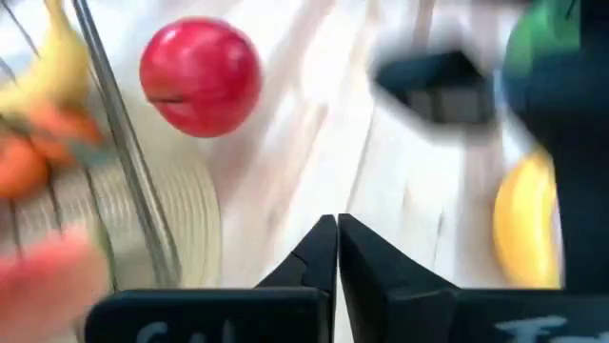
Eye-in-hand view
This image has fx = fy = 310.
how far away is the spot at pixel [516, 100] from the camera in this shot
Measure in inches. Tell me briefly.
Approximately 3.2 in.
What depth would a depth sensor at the camera report for the spot at pixel [476, 147] (inches)? Tell me briefly.
About 11.6 in from the camera.
i need the depth for the spot at pixel [588, 154]
Measure in inches. Tell me briefly.
2.9 in, roughly.
How far from the camera would you say the spot at pixel [349, 172] is (inches)? Tell me briefly.
Its depth is about 10.6 in.
Which of the spot at pixel [510, 137] or the spot at pixel [164, 41] is the shorter distance from the camera? Tell me briefly.
The spot at pixel [164, 41] sits closer.
Looking at this photo, what's the depth of the spot at pixel [296, 156] (inches)? Tell me briefly.
Approximately 10.7 in.
